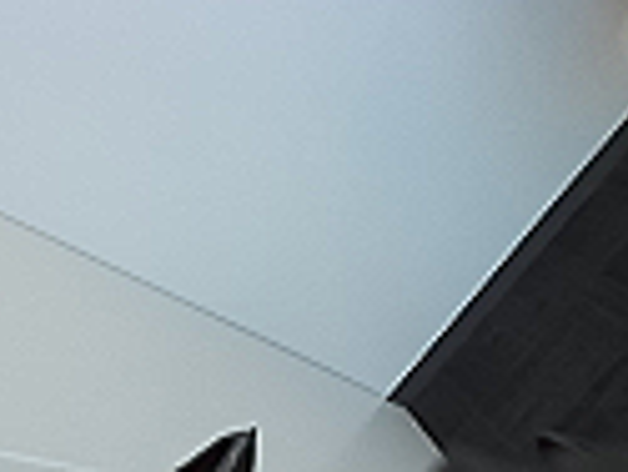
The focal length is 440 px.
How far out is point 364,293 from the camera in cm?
117.2

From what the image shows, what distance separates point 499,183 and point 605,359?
1.758ft

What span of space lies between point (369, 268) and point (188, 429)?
0.63 m

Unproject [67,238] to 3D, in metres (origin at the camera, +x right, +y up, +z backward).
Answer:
(-0.451, -0.005, -0.807)

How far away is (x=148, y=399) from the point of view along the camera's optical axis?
2.073 feet

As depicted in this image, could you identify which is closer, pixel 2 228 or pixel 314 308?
pixel 2 228

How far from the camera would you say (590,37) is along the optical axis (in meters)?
1.15

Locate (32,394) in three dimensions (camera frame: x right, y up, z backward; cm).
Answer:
(-32.5, -18.3, -50.6)

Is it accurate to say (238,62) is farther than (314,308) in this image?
No

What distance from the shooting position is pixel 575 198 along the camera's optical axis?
4.436ft

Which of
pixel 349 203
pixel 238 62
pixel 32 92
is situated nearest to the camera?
pixel 32 92

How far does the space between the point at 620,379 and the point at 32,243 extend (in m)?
1.33

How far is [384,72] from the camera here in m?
0.95

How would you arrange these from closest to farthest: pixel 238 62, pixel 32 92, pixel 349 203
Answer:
pixel 32 92, pixel 238 62, pixel 349 203

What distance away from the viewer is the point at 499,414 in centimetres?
123.3

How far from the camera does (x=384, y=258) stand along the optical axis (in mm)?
1152

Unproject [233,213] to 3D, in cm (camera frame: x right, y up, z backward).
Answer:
(-16.9, 4.7, -92.8)

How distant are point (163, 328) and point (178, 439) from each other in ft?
0.79

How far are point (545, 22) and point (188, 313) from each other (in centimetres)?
109.0

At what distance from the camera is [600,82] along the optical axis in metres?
1.23

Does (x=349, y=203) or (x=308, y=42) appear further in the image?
(x=349, y=203)

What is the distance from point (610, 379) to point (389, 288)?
0.60 metres

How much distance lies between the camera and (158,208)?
85.7 cm
